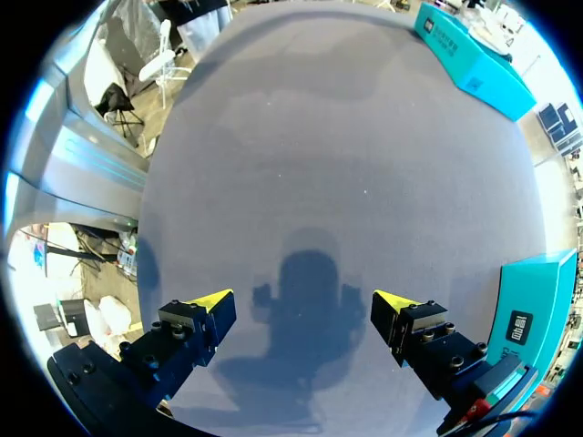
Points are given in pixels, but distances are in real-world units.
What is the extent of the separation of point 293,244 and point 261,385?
0.215 metres

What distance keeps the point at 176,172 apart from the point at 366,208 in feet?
0.946

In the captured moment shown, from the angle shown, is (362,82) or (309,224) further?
(362,82)

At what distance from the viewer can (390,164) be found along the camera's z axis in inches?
9.19

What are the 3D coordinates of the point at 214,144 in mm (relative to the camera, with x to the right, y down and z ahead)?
(-137, -122, 251)

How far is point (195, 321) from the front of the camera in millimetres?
62

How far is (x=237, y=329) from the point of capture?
21.2 centimetres

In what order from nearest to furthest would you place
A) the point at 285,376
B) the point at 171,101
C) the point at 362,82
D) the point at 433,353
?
the point at 433,353
the point at 285,376
the point at 362,82
the point at 171,101

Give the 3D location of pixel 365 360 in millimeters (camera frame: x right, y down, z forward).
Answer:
(82, 181, 198)

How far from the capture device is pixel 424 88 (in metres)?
0.254

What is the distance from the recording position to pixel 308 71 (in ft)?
0.875

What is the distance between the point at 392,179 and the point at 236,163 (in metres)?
0.212

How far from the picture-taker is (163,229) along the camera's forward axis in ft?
0.772

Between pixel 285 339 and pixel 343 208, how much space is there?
0.588 feet

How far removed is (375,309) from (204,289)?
0.711 ft

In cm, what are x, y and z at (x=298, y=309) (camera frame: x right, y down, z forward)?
(-0.7, 10.3, 21.3)

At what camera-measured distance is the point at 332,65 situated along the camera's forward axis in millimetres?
268

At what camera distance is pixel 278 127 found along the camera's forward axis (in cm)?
24.9

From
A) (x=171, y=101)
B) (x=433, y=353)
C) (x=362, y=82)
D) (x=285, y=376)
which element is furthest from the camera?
(x=171, y=101)

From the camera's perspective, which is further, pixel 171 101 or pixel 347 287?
pixel 171 101

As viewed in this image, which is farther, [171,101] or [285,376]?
[171,101]

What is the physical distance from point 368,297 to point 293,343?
0.110 meters

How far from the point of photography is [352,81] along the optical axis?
0.849ft
